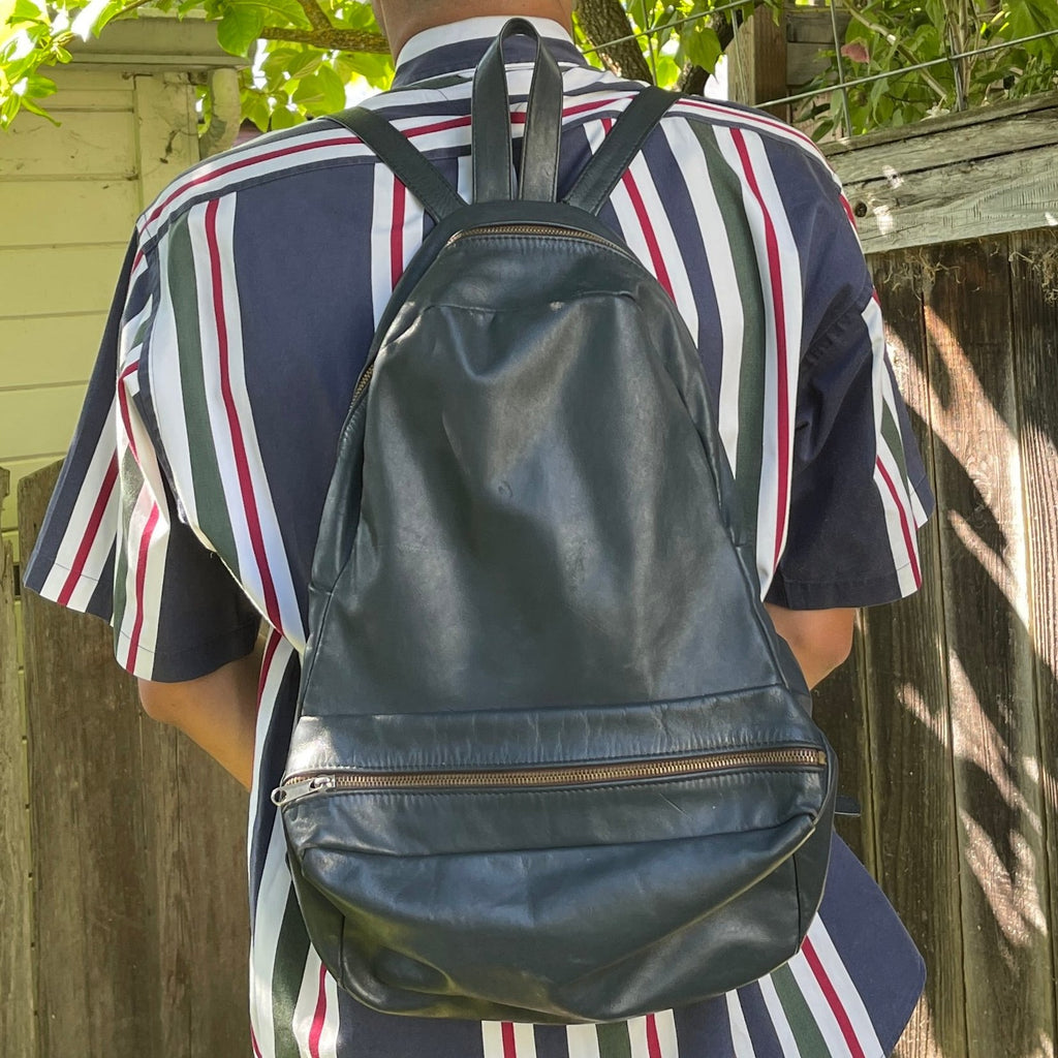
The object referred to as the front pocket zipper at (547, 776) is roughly 0.279 metres long.
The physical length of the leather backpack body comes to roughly 0.501 metres.
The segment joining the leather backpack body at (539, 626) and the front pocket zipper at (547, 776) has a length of 0.075 metres.
